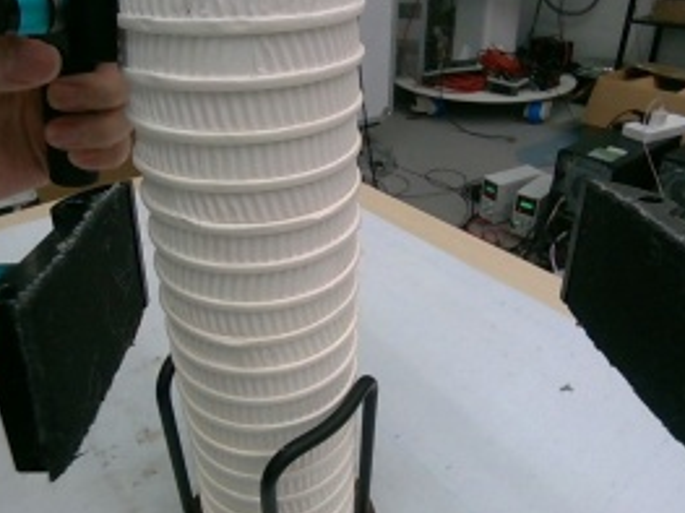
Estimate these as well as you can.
Question: Tell me the distance from the viewpoint to the point at x=319, y=347. (in mm) Tell me briefly.
Answer: 207 millimetres, roughly.

Question: Tell me the distance from the viewpoint to the point at x=48, y=329. (in mm) Tell me briefly.
Answer: 70 millimetres, roughly.

Question: Tell me the distance from the viewpoint to the point at x=227, y=303. (in mm) Tell me briefly.
Answer: 186 millimetres, roughly.

Question: Tell me the distance from the viewpoint to the point at x=82, y=175. (in mm) Tell me briefly.
Answer: 260 millimetres, roughly.

Question: Tell me the distance from the viewpoint to the point at x=644, y=282. (in mm) Tell me briefly.
Answer: 88 millimetres, roughly.

Question: Tell me the distance from the viewpoint to the point at x=384, y=16. (in mm) Tell me briefly.
Answer: 2321 millimetres, roughly.

